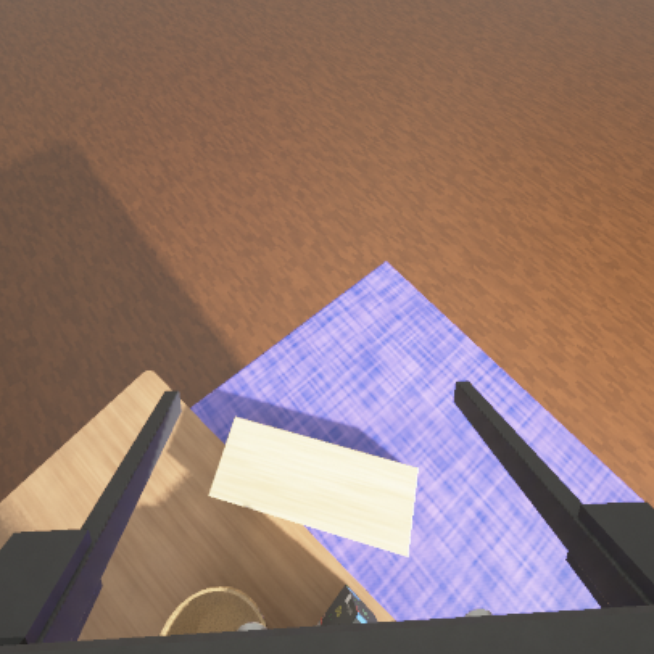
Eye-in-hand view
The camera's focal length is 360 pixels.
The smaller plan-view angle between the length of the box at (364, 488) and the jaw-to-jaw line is 17°.
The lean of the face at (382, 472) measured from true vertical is 90°.
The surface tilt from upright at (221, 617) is 90°.
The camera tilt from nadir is 22°.
